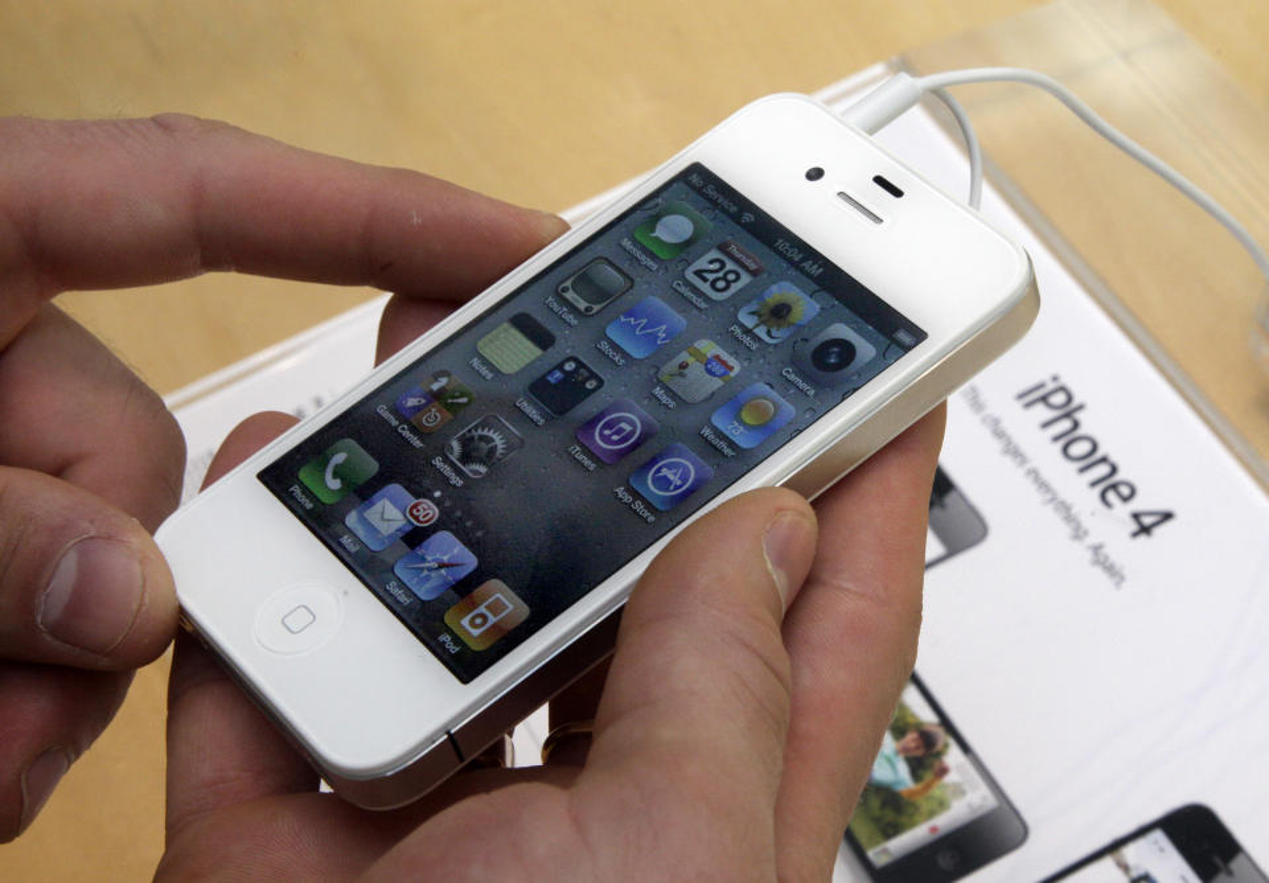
Please estimate the real-world length of the white iphone, taking its longest visible dimension. In cm, please. Tell me briefly. Answer: Roughly 11.2 cm at its longest.
Camera-to-white iphone range, in cm? Answer in a sentence. Answer: That's 25.3 cm.
